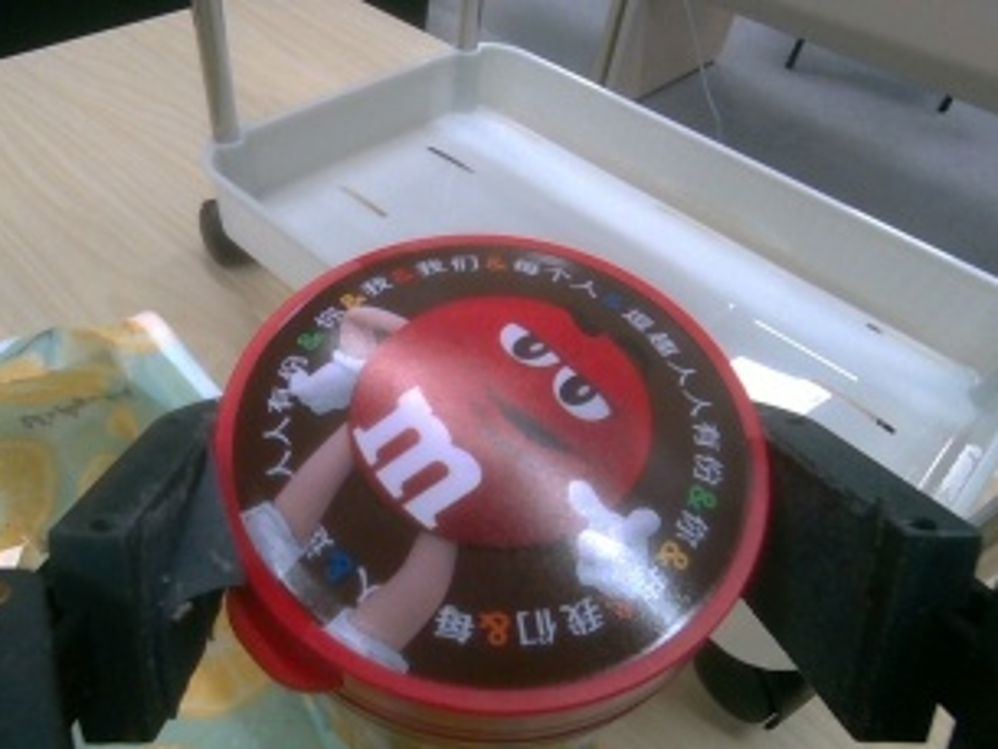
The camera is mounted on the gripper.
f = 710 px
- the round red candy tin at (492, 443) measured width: 6.0 centimetres
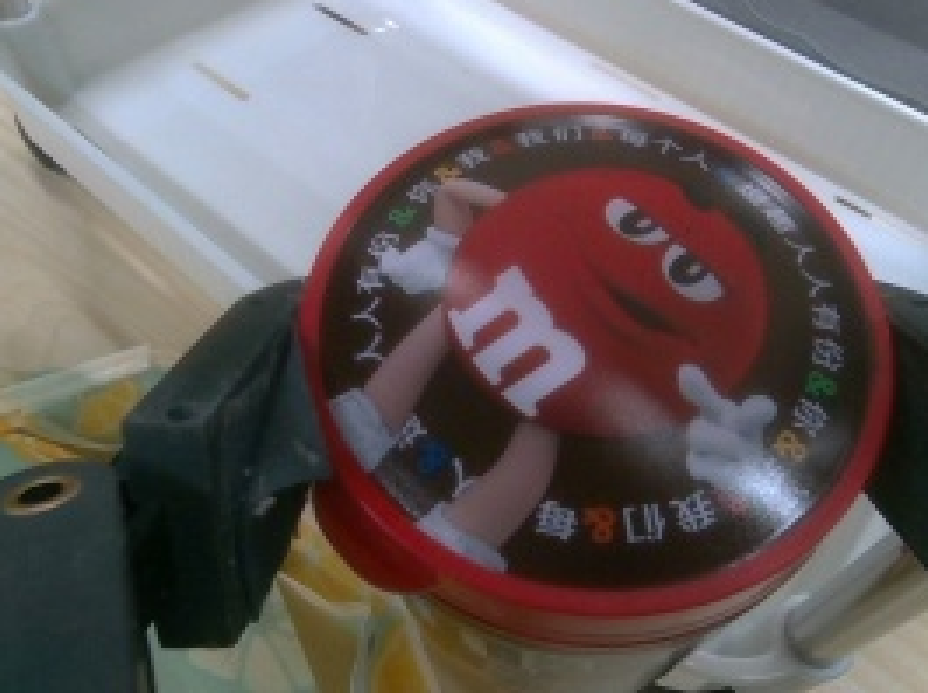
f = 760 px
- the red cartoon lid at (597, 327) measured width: 6.0 centimetres
